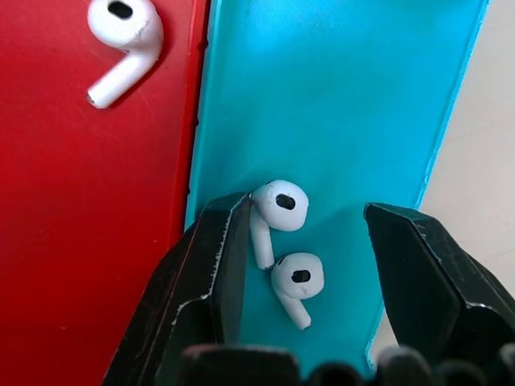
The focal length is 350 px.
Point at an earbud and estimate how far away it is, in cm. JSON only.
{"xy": [123, 20], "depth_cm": 8.1}
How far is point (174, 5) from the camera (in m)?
0.088
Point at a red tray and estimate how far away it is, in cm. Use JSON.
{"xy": [94, 183], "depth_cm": 9.8}
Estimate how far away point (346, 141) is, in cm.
10.6
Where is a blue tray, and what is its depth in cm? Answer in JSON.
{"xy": [333, 74], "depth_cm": 10.1}
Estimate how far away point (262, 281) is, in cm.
11.3
